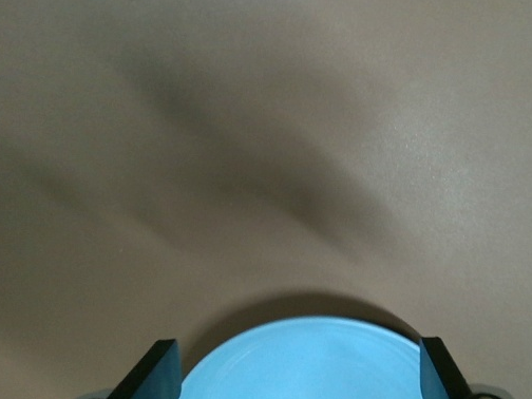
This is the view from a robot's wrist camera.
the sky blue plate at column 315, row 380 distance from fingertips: 11.2 centimetres
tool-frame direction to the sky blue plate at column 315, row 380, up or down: down
